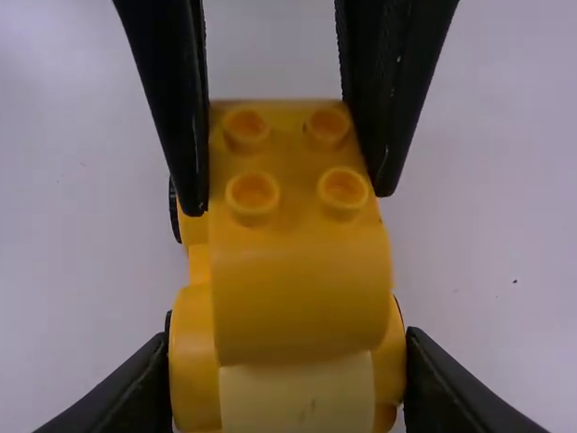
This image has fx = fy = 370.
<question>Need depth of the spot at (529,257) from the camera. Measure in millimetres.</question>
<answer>129mm</answer>
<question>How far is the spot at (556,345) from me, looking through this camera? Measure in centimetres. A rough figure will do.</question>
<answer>11cm</answer>
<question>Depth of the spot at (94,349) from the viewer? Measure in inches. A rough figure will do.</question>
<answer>4in</answer>
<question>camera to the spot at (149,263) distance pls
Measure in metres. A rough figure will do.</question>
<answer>0.12m</answer>
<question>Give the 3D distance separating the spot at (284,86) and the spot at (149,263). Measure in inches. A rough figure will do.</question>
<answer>4in</answer>
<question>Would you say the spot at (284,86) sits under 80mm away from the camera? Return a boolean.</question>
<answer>False</answer>
